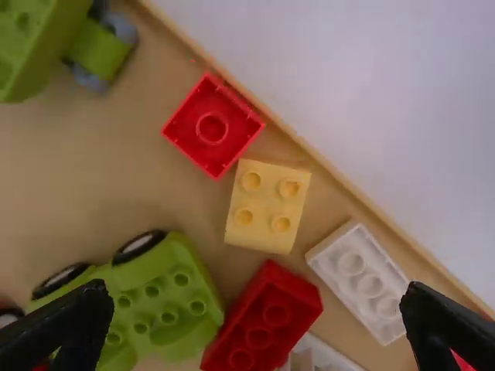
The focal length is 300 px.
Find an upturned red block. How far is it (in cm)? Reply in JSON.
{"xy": [213, 127], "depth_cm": 12.5}
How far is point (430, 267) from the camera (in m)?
0.158
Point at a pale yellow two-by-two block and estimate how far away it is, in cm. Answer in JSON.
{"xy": [267, 205], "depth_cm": 13.2}
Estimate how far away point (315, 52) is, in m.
0.138
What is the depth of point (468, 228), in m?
0.156
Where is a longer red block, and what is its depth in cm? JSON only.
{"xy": [267, 319], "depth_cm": 14.5}
